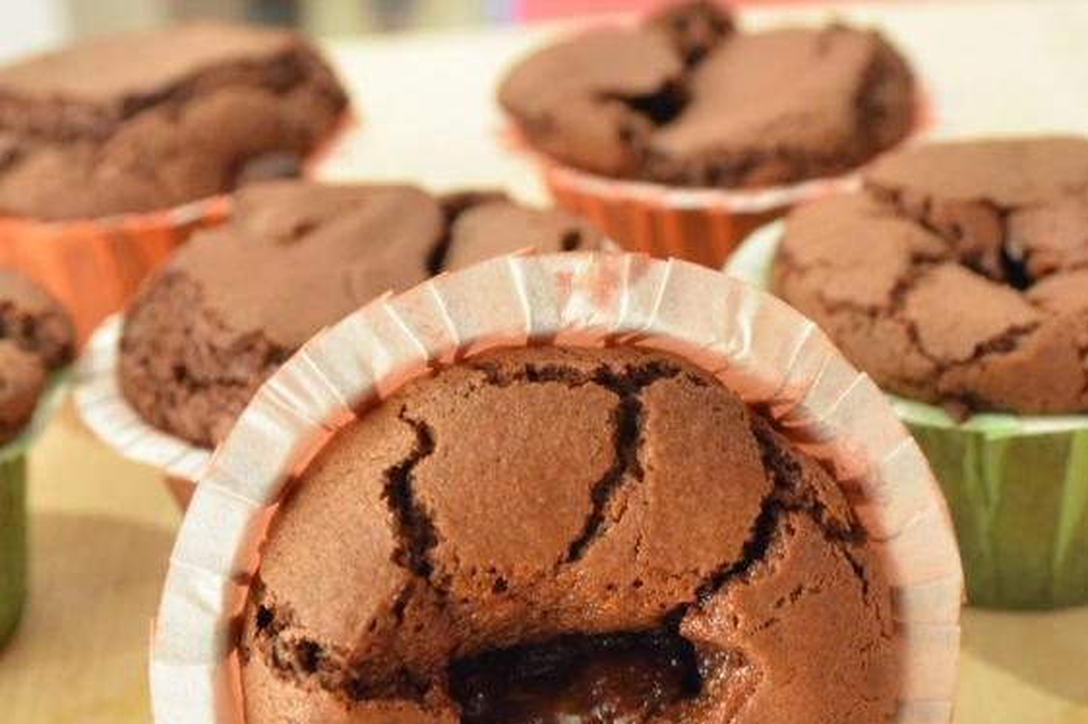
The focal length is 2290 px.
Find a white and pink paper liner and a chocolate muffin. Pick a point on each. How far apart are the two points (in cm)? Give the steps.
White and pink paper liner: pixel (122, 413), depth ≈ 29.2 cm
Chocolate muffin: pixel (297, 287), depth ≈ 28.2 cm
Offset in the image plane ≈ 2.8 cm
Depth offset = 29.2 - 28.2 = 1.0 cm
Distance = sqrt(offset in the image plane^2 + depth offset^2) = sqrt(2.8^2 + 1.0^2) = 3.0 cm
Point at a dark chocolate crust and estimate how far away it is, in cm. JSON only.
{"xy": [568, 564], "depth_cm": 22.4}
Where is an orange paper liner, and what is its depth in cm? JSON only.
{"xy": [546, 318], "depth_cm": 22.7}
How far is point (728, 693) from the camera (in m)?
0.228
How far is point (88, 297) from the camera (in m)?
0.359
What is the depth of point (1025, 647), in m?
0.289
